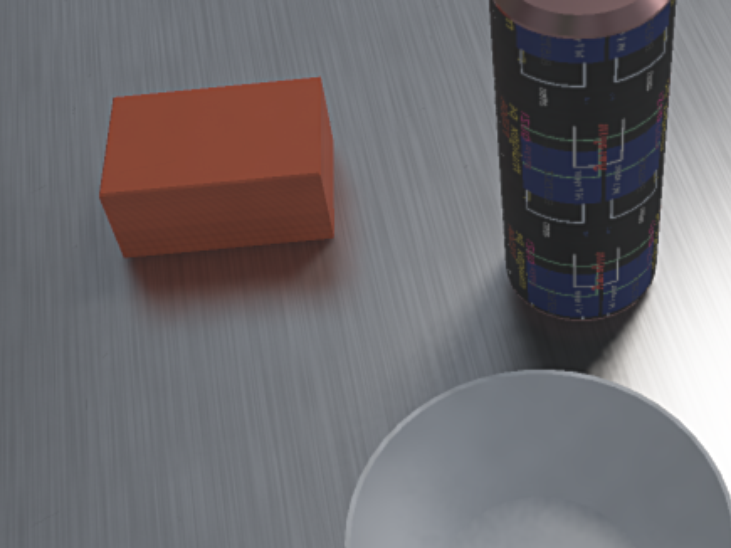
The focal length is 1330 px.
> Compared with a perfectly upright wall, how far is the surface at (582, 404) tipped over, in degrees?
Roughly 21°.
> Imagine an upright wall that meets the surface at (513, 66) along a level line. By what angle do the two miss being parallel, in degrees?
Roughly 0°.
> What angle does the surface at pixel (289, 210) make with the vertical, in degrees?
Roughly 0°.
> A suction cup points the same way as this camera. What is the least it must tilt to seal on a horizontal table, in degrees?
Roughly 40°.
